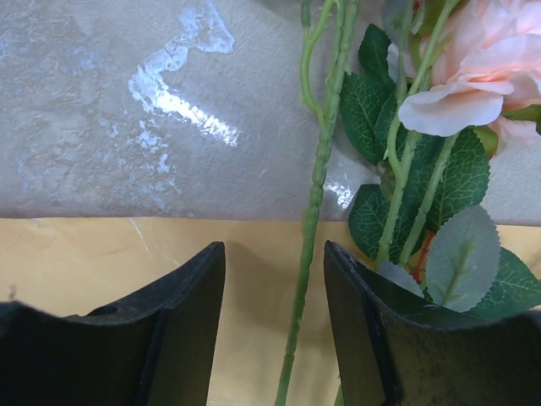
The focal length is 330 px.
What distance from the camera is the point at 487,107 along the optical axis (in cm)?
10.2

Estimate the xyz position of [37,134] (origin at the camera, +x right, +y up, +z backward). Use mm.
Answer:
(-118, 37, -162)

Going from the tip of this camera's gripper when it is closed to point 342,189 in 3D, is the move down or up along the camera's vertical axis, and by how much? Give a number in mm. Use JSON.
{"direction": "up", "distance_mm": 27}

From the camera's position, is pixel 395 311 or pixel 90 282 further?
pixel 90 282

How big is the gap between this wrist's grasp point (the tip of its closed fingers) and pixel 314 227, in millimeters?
22

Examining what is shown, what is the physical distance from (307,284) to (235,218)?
0.05 meters

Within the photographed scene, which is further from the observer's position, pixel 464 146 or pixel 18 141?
pixel 18 141

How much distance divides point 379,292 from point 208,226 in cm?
9.7

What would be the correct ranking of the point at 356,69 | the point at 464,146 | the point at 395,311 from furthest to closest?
1. the point at 356,69
2. the point at 464,146
3. the point at 395,311

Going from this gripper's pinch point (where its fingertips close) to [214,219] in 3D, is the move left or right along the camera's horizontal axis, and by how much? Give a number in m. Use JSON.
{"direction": "left", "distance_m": 0.029}

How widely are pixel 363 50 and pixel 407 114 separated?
52 millimetres

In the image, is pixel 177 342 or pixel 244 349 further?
pixel 244 349

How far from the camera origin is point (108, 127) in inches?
6.34

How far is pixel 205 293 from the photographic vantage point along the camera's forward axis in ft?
0.35

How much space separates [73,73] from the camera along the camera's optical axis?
6.25 inches

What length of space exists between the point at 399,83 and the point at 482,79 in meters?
0.03

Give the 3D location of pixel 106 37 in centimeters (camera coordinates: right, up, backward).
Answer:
(-8.2, 8.1, -15.7)

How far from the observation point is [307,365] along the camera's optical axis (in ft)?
0.55

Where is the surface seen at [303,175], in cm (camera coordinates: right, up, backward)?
(1.3, 1.6, -16.1)

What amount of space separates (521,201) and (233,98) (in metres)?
0.15

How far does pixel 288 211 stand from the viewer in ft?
0.54

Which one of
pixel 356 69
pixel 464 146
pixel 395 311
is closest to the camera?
pixel 395 311

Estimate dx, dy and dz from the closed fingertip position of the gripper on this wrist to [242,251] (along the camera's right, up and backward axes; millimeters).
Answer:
(-16, -3, -14)

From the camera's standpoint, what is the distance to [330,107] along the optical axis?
0.15 m

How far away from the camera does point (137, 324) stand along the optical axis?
2.22 inches

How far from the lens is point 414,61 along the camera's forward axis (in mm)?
127

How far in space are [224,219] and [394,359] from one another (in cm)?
11.6
